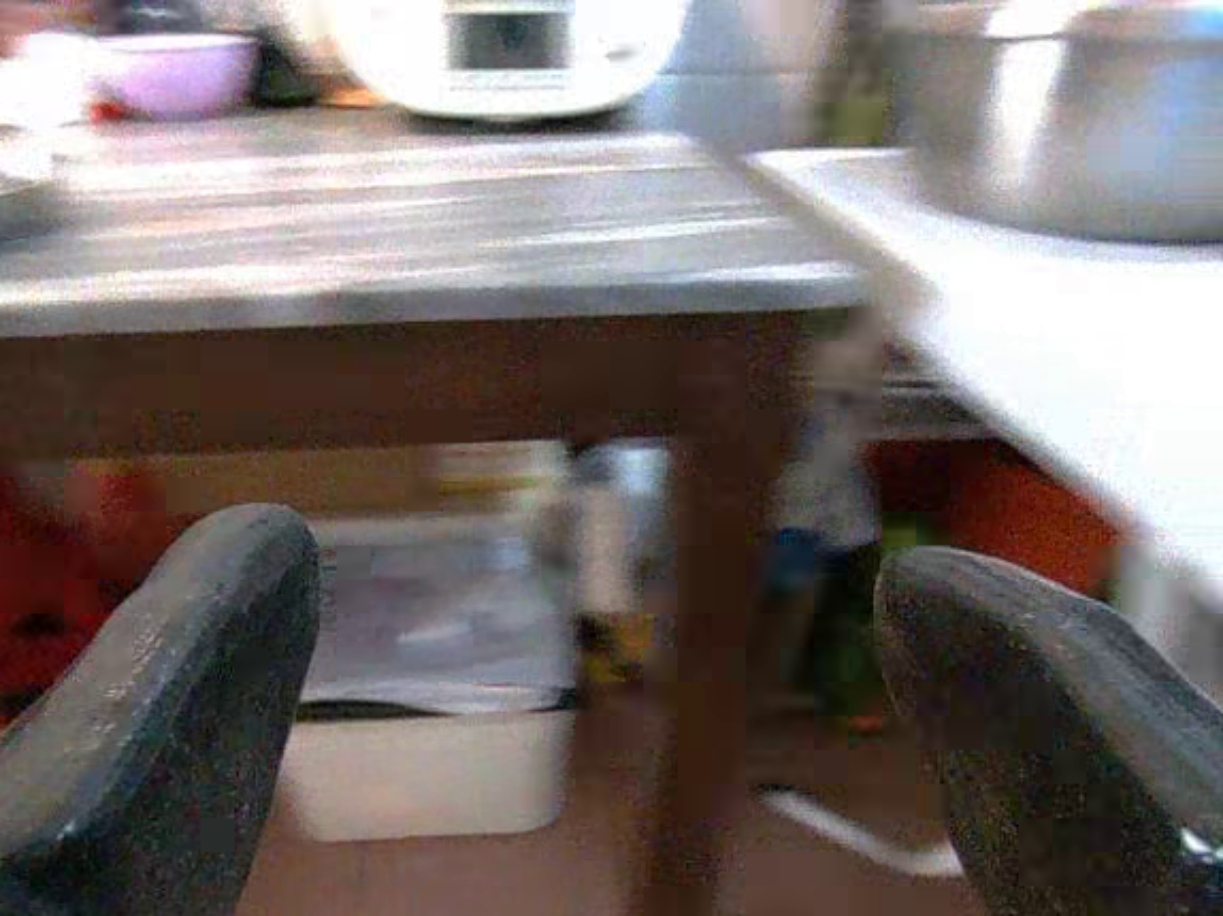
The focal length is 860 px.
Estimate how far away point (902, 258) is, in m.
0.433
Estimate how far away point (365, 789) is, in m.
0.912
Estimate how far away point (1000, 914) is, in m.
0.077
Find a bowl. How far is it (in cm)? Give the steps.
Pixel: (212, 79)
Endpoints: (96, 76), (252, 76)
Size in the image = 252 - 96 = 156 px
Real size ≈ 13.8 cm
Depth = focal length × real size / size in the image = 860 × 13.8 / 156 = 76.1 cm
